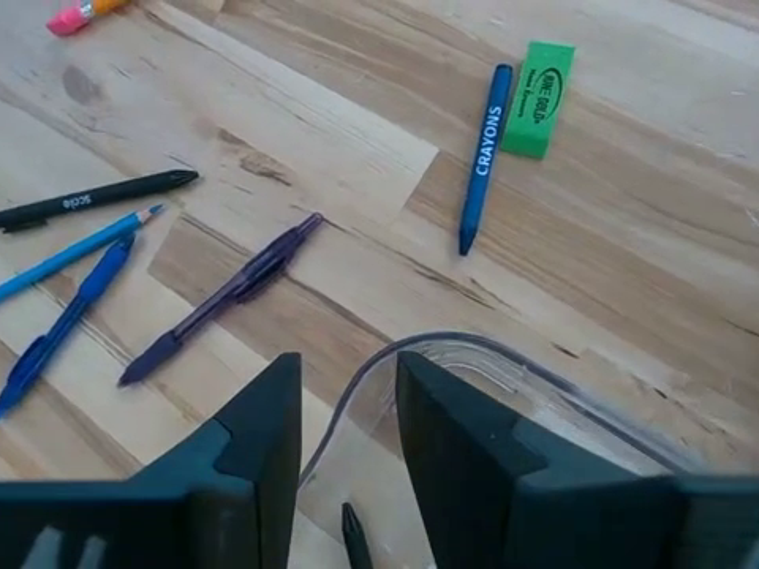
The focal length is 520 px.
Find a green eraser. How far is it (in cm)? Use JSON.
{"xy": [536, 103], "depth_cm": 22.7}
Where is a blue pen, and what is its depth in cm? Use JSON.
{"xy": [494, 119], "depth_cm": 23.3}
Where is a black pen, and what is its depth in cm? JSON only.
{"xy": [27, 215], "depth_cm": 30.3}
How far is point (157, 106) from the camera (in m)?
0.289
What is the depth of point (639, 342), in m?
0.217
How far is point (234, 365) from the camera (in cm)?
26.8
